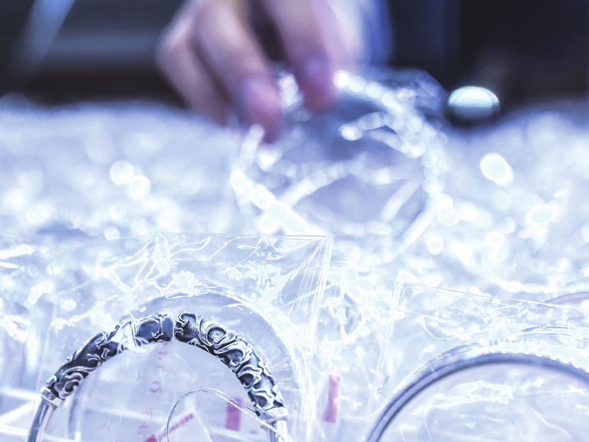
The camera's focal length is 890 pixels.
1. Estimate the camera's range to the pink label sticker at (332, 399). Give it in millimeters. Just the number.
263
